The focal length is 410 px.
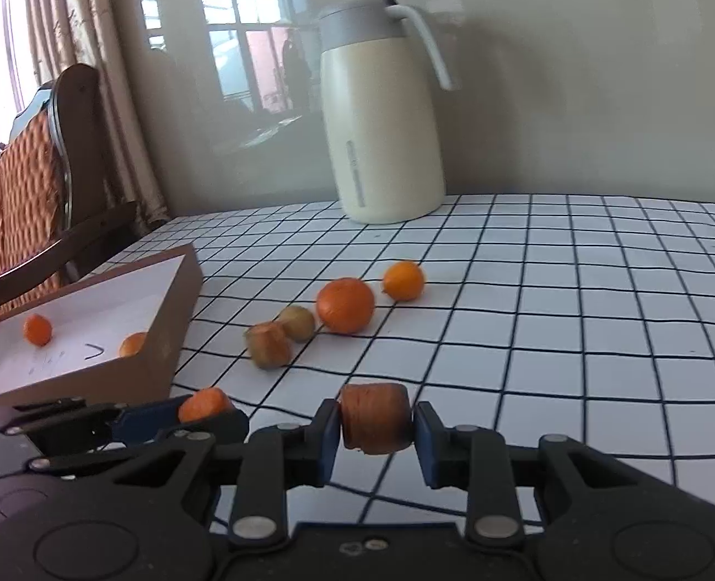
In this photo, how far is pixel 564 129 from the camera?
0.457 meters

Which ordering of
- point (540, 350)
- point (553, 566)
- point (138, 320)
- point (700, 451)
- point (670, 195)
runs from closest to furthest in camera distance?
point (553, 566) → point (700, 451) → point (540, 350) → point (138, 320) → point (670, 195)

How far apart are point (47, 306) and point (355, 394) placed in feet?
1.592

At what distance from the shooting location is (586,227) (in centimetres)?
37.8

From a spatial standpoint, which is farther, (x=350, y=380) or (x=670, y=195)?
(x=670, y=195)

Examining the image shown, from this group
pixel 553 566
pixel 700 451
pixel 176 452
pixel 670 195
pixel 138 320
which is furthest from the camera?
pixel 670 195

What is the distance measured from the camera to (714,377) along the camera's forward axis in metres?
0.170

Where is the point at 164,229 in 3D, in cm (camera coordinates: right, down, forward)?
(-37.2, -12.2, 72.7)

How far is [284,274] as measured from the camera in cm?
41.5

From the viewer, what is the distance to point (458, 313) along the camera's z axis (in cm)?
29.1

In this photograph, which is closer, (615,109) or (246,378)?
(246,378)

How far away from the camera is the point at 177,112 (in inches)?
27.41

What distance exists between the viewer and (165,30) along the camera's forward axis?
0.612m

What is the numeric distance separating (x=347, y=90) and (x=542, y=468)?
0.433m

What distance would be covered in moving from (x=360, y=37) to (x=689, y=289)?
0.402 meters

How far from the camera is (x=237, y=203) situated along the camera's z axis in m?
0.742

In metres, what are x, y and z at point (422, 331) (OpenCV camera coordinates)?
(0.045, 0.028, 0.283)

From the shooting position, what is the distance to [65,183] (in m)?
0.657

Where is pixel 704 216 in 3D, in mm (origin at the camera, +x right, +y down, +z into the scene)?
(404, -95, 349)

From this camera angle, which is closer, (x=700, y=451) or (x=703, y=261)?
(x=700, y=451)

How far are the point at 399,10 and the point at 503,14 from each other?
0.156 metres

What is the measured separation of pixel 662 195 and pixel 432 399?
1.518ft

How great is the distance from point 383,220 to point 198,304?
228 mm
